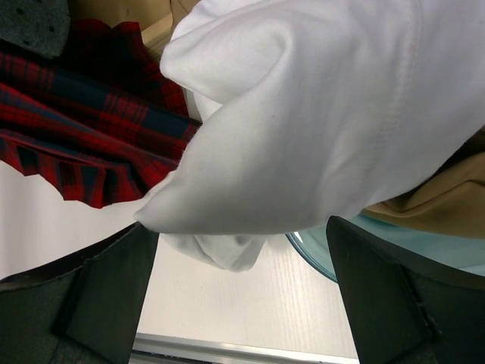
Should a planner that only sees the right half of the picture be able to grasp the grey garment near (x=32, y=24)?
Answer: no
Is the plaid shirt near (x=93, y=120) more or less of a hazard to an arm working on the right side of the view than to one on the left?
Answer: less
